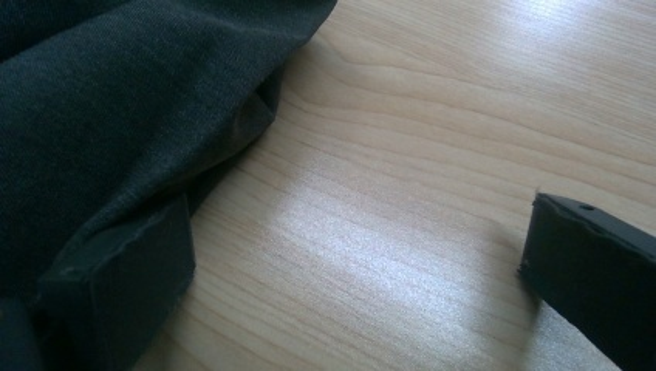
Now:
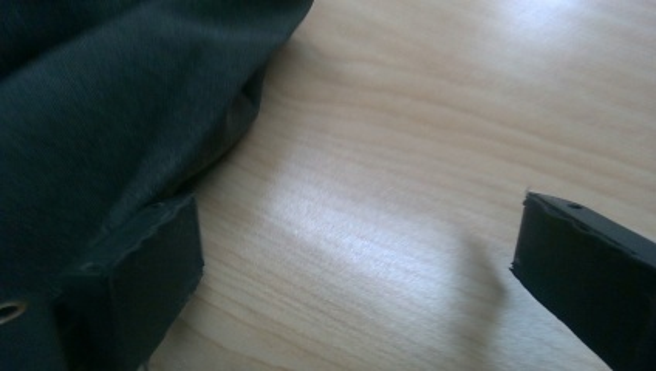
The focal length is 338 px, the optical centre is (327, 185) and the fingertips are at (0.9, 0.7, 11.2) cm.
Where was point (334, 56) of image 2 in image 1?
[360, 60]
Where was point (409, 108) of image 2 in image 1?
[442, 116]
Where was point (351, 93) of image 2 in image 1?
[379, 99]
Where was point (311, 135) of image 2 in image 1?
[336, 144]
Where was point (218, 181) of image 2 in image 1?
[231, 193]
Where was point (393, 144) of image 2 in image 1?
[427, 155]
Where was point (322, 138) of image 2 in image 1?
[348, 147]
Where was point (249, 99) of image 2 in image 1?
[265, 102]
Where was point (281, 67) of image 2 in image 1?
[302, 71]
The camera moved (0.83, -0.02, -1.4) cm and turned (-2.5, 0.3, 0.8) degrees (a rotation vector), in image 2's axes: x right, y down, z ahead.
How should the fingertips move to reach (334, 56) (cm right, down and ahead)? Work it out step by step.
Match in image 1: (360, 60)
Lens distortion: small
With the camera's turn undone = (360, 60) rotated by (2.5, -0.3, -0.8) degrees = (357, 43)
Disparity in x = 357 − 334 = 23 px
Pixels from centre = 357 − 327 = 30 px
Depth = (focal length × move right − pixels from centre × move ahead) ÷ disparity = (338 × 0.83 − 30 × (-1.4)) ÷ 23 = (280.54 − (-42)) ÷ 23 = 322.54 ÷ 23 = 14.0 cm
Right of the camera = (x − centre x) × depth ÷ focal length = (334 − 327) × 14.0 ÷ 338 = 0.3 cm
Down from the camera = (y − centre y) × depth ÷ focal length = (56 − 185) × 14.0 ÷ 338 = -5.3 cm
Offset = (right, down, depth) − fingertips = (0.3, -5.3, 14.0) − (0.9, 0.7, 11.2) = (-0.6, -6.0, 2.8) cm
Would closing now pinch that exact spot? no
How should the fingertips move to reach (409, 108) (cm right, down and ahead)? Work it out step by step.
Match in image 1: (442, 116)
Lens distortion: small
With the camera's turn undone = (442, 116) rotated by (2.5, -0.3, -0.8) degrees = (440, 99)
Disparity in x = 440 − 409 = 31 px
Pixels from centre = 440 − 327 = 113 px
Depth = (focal length × move right − pixels from centre × move ahead) ÷ disparity = (338 × 0.83 − 113 × (-1.4)) ÷ 31 = (280.54 − (-158.2)) ÷ 31 = 438.74 ÷ 31 = 14.2 cm
Right of the camera = (x − centre x) × depth ÷ focal length = (409 − 327) × 14.2 ÷ 338 = 3.4 cm
Down from the camera = (y − centre y) × depth ÷ focal length = (108 − 185) × 14.2 ÷ 338 = -3.2 cm
Offset = (right, down, depth) − fingertips = (3.4, -3.2, 14.2) − (0.9, 0.7, 11.2) = (2.5, -3.9, 3.0) cm
Would closing now pinch that exact spot? no
